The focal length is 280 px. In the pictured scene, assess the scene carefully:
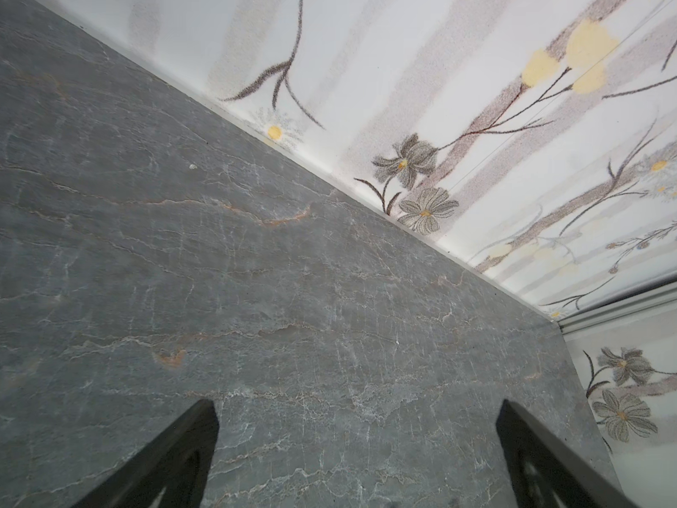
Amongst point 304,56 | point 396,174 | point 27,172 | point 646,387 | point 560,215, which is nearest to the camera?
point 27,172

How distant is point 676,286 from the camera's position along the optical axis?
587 mm

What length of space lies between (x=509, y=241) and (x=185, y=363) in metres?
0.582

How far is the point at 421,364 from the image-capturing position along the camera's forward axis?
14.38 inches

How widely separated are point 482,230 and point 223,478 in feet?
1.741

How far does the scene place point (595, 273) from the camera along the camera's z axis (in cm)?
61.9

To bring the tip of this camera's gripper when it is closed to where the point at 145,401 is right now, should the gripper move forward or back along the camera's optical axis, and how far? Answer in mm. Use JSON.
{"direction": "forward", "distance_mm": 111}

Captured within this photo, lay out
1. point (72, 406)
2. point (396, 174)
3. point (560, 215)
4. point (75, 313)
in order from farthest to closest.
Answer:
point (560, 215), point (396, 174), point (75, 313), point (72, 406)

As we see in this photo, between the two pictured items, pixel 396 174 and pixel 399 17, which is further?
pixel 396 174

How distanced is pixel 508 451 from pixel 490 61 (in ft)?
1.317

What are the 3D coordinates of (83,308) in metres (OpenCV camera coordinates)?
(-0.175, 0.035, 0.210)

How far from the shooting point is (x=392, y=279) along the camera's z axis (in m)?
0.411

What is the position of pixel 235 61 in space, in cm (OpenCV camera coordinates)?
(-12.5, -22.2, 35.8)

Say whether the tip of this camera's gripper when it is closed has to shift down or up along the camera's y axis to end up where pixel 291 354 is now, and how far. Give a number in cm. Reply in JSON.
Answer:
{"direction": "down", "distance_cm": 4.0}

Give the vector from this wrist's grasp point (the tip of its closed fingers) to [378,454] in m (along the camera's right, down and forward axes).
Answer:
(0.034, 0.133, 0.183)

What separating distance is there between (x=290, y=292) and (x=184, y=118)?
22.2 centimetres

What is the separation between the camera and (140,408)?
0.662 feet

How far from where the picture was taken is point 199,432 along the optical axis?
0.092 meters

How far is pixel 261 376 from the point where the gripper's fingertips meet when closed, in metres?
0.181

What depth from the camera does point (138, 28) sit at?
1.114ft

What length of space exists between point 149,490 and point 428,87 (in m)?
0.421

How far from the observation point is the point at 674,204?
0.464 m

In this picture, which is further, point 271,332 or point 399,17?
point 399,17

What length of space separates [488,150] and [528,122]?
6.0cm

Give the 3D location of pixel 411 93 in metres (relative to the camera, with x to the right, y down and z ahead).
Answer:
(0.099, -0.199, 0.369)

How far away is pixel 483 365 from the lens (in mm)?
440

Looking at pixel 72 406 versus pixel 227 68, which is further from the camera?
pixel 227 68
